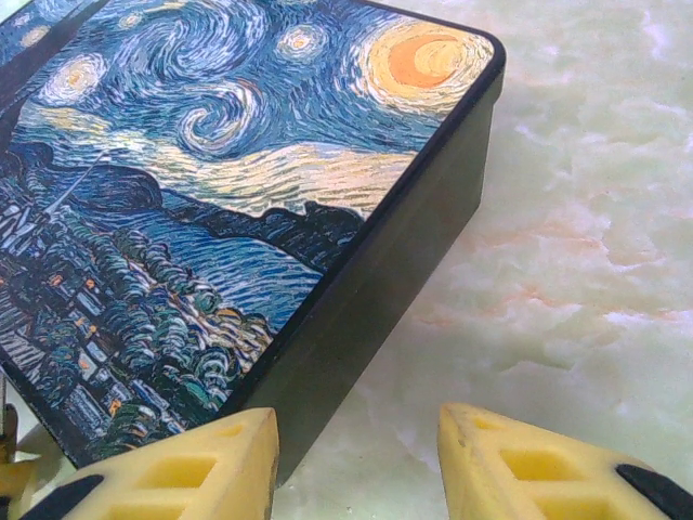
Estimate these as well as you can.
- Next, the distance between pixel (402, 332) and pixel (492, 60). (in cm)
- Roughly 11.4 centimetres in a straight line.
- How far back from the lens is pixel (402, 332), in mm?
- It's about 191 millimetres away.
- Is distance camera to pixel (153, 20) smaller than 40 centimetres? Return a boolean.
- True
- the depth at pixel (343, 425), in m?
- About 0.178 metres.
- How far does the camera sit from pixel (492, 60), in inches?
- About 5.5 inches.
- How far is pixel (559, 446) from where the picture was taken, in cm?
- Estimated at 6.9 centimetres.
